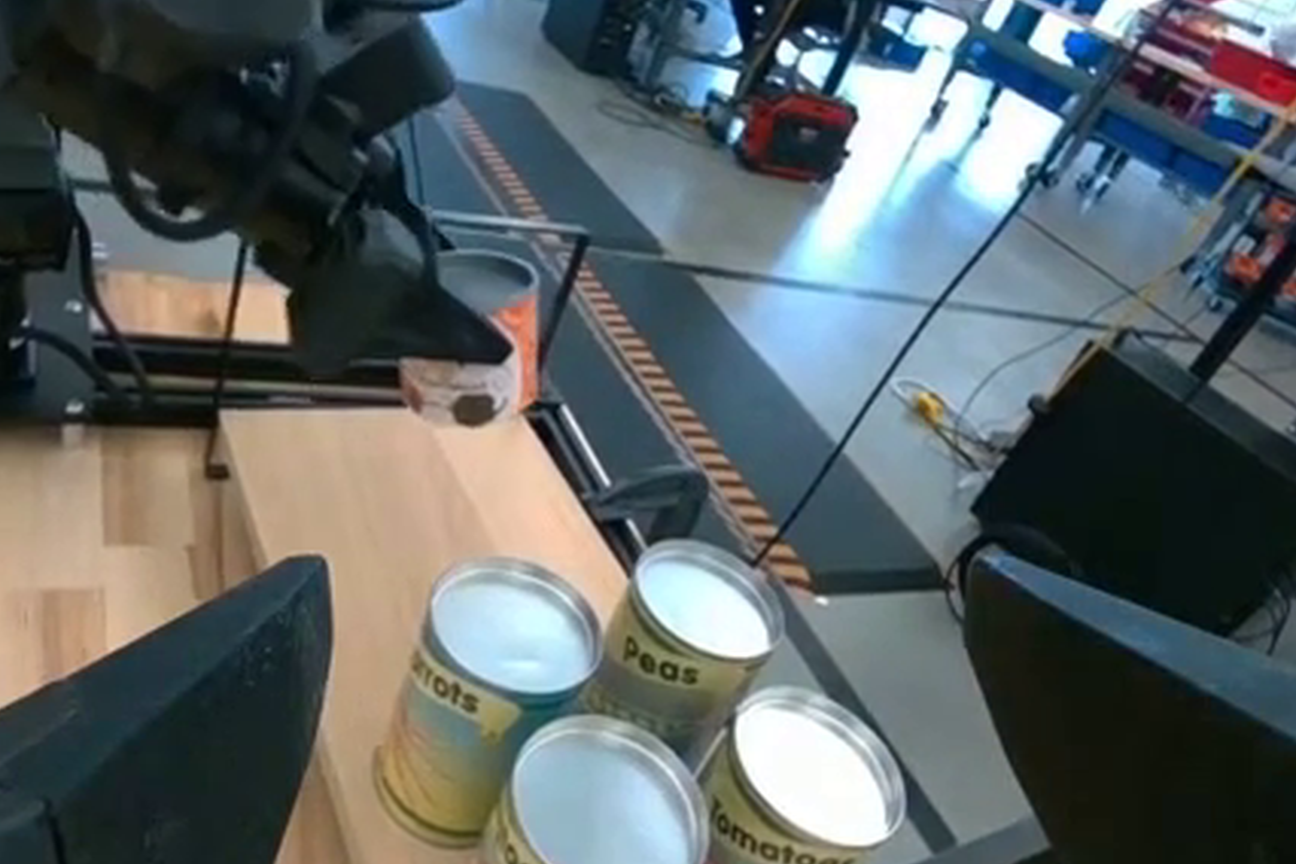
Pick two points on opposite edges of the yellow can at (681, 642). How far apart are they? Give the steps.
True span ≈ 6.1 cm
Endpoints: (616, 613), (752, 674)
Span in pixels = √((752 - 616)² + (674 - 613)²) = 149 px
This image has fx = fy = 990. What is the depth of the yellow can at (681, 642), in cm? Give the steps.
Distance from the camera = focal length × true span / span in pixels = 990 × 6.1 / 149 = 40.5 cm
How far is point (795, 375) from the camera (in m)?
2.897
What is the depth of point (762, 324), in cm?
312.2
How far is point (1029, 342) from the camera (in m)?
3.787
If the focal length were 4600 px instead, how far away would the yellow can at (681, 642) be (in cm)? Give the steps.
Distance from the camera = focal length × true span / span in pixels = 4600 × 6.1 / 149 = 188.3 cm
